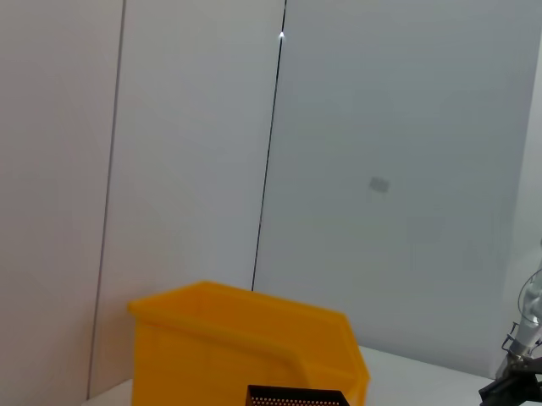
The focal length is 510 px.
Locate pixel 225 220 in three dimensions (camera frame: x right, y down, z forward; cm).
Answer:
(-6.1, 2.3, 78.9)

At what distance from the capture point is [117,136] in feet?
1.755

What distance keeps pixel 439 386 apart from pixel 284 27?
612 millimetres

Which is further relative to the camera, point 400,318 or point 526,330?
point 526,330

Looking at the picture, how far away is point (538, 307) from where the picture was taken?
178.1 cm

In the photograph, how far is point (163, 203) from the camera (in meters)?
0.628

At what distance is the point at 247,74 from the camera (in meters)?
0.788

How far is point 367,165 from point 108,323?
0.476 meters

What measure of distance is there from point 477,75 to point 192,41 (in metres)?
0.427

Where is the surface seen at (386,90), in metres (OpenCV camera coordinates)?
(0.192, -0.182, 0.824)

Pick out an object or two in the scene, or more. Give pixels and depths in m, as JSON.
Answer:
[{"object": "yellow trash can", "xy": [246, 347], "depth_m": 0.452}]

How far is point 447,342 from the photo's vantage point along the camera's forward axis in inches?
31.78

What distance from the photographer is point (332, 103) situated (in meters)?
0.857

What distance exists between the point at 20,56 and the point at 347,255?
1.930 ft

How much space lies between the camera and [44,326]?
48.1 centimetres

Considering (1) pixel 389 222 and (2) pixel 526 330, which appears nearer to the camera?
(1) pixel 389 222

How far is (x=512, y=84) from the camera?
759 millimetres

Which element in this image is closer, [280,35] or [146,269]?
[146,269]
